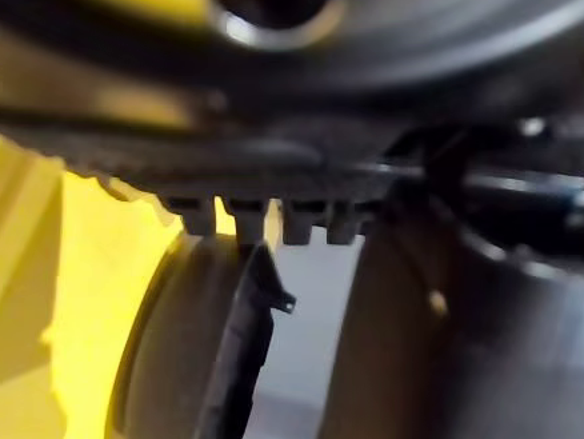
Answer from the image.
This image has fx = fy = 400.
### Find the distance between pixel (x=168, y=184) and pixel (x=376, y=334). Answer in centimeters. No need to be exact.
Around 4 cm

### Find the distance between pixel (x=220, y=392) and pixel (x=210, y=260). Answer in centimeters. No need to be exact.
Around 6 cm

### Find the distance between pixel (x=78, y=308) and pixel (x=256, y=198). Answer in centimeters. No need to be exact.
Around 9 cm

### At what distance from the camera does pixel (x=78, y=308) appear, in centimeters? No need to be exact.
Around 13 cm

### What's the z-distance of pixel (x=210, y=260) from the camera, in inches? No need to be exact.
Around 6 in

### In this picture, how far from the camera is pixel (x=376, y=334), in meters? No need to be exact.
Around 0.06 m

